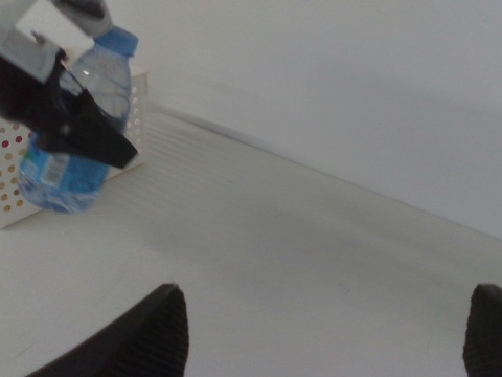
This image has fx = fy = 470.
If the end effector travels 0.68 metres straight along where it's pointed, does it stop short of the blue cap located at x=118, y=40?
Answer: no
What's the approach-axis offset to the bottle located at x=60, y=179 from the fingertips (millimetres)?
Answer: 261 millimetres forward.
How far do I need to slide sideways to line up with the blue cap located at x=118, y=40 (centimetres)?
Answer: Best guess: 17.2 centimetres to the left.
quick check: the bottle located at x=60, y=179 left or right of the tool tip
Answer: For the bottle located at x=60, y=179, it's left.
